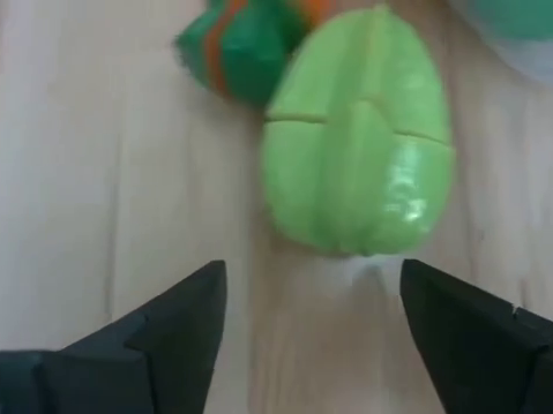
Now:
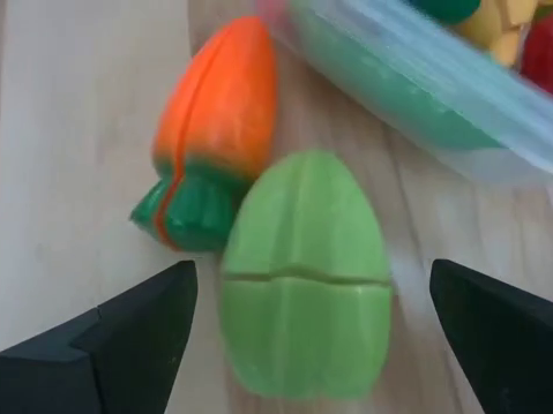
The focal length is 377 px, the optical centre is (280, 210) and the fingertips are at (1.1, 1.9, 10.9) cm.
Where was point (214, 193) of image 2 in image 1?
[273, 25]
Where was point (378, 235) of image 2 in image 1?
[442, 101]
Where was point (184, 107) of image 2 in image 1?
out of view
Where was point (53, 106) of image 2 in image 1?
out of view
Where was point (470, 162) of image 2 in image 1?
[535, 55]
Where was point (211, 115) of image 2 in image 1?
out of view
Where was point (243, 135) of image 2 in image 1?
out of view
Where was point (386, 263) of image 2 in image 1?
[446, 130]
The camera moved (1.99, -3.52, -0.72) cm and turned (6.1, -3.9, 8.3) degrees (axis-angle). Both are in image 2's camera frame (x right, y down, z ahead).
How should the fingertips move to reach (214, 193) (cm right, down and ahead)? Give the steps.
In image 1: (273, 25)
Lens distortion: small
With the camera's turn undone = (273, 25) rotated by (-6.1, 3.9, -8.3) degrees = (276, 74)
Parallax in y = 74 - 193 = -119 px
Pixels from centre = 74 - 210 = -136 px
Depth = (focal length × move down - pixels from centre × move ahead) / parallax = (377 × (-3.52) - (-136) × (-0.72)) / (-119) = (-1327.04 - 97.92) / (-119) = -1424.96 / (-119) = 12.0 cm
Right of the camera = (x - centre x) × depth / focal length = (214 - 280) × 12.0 / 377 = -2.1 cm
Down from the camera = (y - centre y) × depth / focal length = (193 - 210) × 12.0 / 377 = -0.5 cm
From the fingertips = (right, down, depth) - fingertips = (-2.1, -0.5, 12.0) - (1.1, 1.9, 10.9) = (-3.2, -2.4, 1.1) cm
Would the fingertips close on that exact spot? no
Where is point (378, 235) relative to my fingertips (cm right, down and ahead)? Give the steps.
In image 1: (442, 101)
Lens distortion: small
With the camera's turn undone = (442, 101) rotated by (-6.1, 3.9, -8.3) degrees = (453, 117)
Parallax in y = 117 - 235 = -118 px
Pixels from centre = 117 - 210 = -93 px
Depth = (focal length × move down - pixels from centre × move ahead) / parallax = (377 × (-3.52) - (-93) × (-0.72)) / (-118) = (-1327.04 - 66.96) / (-118) = -1394 / (-118) = 11.8 cm
Right of the camera = (x - centre x) × depth / focal length = (378 - 280) × 11.8 / 377 = 3.1 cm
Down from the camera = (y - centre y) × depth / focal length = (235 - 210) × 11.8 / 377 = 0.8 cm
From the fingertips = (right, down, depth) - fingertips = (3.1, 0.8, 11.8) - (1.1, 1.9, 10.9) = (2.0, -1.1, 0.9) cm
Would the fingertips close on that exact spot? maybe
